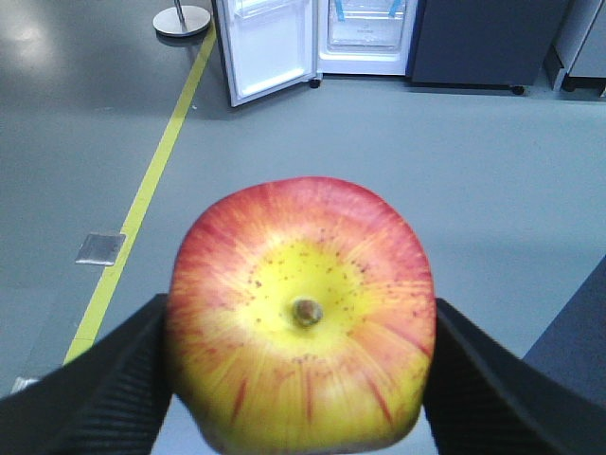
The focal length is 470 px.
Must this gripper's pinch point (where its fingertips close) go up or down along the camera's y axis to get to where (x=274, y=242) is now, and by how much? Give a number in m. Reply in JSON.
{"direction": "up", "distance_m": 0.023}

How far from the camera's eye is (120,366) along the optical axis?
0.280ft

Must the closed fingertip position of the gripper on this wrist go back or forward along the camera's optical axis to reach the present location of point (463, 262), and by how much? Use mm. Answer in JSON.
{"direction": "forward", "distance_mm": 1237}

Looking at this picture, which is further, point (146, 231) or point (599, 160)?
point (599, 160)

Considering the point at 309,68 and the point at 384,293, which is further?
the point at 309,68

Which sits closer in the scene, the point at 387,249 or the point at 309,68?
the point at 387,249

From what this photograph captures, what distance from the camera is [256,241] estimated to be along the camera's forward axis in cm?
11.1

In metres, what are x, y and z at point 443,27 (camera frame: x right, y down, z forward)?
(0.515, -0.676, 1.704)

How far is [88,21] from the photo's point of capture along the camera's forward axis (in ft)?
7.78

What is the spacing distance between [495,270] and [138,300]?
1005 mm

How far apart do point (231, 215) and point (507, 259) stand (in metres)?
1.40

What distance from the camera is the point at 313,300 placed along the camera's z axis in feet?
0.35

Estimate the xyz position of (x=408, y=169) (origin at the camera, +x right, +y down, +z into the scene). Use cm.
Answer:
(37.0, -15.2, 161.6)

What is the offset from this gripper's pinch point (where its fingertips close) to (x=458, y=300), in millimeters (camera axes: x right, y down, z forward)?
(428, 209, 1157)

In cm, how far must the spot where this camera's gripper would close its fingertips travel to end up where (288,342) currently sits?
2.2

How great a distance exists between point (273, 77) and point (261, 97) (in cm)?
13.2

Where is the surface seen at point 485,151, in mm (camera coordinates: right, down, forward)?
(652, -220, 1664)

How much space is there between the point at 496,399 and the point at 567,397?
0.037 feet

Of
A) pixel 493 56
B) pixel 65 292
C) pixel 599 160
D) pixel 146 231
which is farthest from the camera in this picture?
pixel 493 56

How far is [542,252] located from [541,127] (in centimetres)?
59.7

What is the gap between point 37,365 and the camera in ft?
3.88

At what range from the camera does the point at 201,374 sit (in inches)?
3.13

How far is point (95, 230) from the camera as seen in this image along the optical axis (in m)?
1.47

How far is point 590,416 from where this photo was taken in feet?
0.24

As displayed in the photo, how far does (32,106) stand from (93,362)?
2.15 metres

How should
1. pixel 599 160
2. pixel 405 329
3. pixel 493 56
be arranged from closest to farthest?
pixel 405 329 → pixel 599 160 → pixel 493 56

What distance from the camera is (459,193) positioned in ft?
5.04
